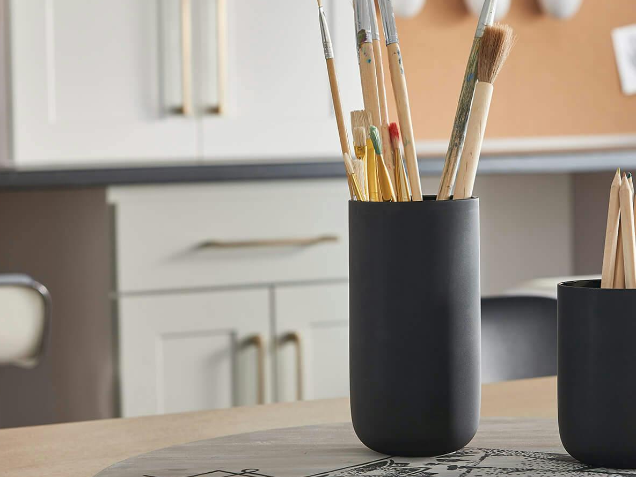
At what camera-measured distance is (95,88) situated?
233 centimetres

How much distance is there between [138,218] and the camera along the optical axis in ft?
7.04

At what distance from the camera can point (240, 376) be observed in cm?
223

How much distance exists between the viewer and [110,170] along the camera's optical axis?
210 centimetres

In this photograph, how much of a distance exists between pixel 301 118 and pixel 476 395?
1.81 m

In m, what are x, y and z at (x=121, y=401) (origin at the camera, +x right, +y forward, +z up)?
(-0.36, 2.16, -0.30)

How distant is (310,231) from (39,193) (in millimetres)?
626

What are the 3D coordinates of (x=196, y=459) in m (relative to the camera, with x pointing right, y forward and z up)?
(-0.07, 0.70, -0.13)

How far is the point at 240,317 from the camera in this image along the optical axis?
2224 mm

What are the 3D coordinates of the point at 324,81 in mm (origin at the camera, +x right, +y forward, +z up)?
(14, 2482, 333)

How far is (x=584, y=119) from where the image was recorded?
3128 mm

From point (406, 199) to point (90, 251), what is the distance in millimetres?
1633

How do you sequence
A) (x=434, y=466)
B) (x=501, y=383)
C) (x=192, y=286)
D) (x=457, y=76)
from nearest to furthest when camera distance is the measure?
(x=434, y=466)
(x=501, y=383)
(x=192, y=286)
(x=457, y=76)

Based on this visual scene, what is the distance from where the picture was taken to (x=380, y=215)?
2.21 ft

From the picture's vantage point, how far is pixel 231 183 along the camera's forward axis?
2.19 metres

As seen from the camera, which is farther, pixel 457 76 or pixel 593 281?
pixel 457 76

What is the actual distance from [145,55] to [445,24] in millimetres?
917

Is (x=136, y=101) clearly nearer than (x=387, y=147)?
No

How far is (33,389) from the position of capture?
2617 millimetres

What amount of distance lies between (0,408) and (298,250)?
909mm

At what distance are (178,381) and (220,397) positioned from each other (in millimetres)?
91

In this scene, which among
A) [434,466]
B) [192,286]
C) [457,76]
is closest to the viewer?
[434,466]

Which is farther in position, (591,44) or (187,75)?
(591,44)
